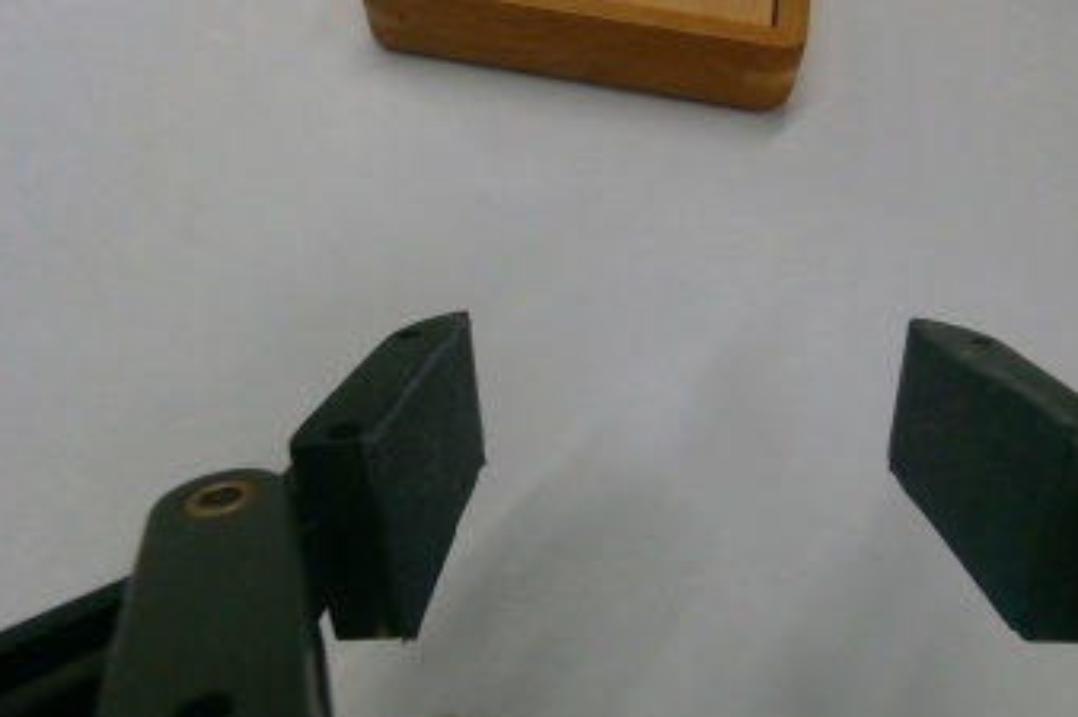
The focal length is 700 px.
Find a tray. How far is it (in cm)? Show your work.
Location: (604, 49)
Edges: (425, 55), (802, 55)
Size in the image = 802 - 425 = 377 px
Real size: about 10.4 cm
Distance = focal length * real size / size in the image = 700 * 10.4 / 377 = 19.3 cm
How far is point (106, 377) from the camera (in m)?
0.137
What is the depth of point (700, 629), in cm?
12.2
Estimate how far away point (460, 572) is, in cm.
12.3
